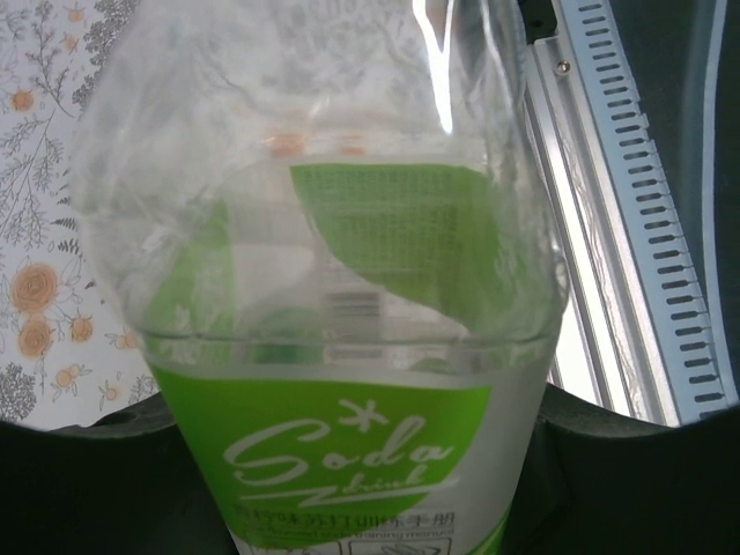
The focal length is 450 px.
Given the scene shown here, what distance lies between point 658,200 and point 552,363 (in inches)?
5.73

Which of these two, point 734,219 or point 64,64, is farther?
point 64,64

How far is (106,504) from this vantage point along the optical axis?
0.129 feet

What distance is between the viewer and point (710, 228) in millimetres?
323

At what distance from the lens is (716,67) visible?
347 millimetres

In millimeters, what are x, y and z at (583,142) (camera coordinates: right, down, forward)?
(167, -104, 345)

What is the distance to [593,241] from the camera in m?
0.330

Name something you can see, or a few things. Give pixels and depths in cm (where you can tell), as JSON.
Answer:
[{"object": "bottle", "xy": [335, 347]}, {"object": "near-edge rail", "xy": [624, 231], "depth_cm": 32.9}]

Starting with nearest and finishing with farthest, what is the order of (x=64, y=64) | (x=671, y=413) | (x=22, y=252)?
(x=671, y=413)
(x=22, y=252)
(x=64, y=64)

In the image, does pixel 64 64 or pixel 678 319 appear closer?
pixel 678 319

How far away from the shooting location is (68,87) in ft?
1.313

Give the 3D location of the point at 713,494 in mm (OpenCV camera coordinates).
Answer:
(23, 14, 30)

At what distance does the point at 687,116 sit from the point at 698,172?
4.7cm

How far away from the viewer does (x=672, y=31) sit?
0.356 m

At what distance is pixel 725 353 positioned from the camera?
12.06 inches

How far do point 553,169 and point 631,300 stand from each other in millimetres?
111

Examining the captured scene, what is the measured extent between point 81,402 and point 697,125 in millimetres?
514

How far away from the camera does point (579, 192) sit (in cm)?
33.7
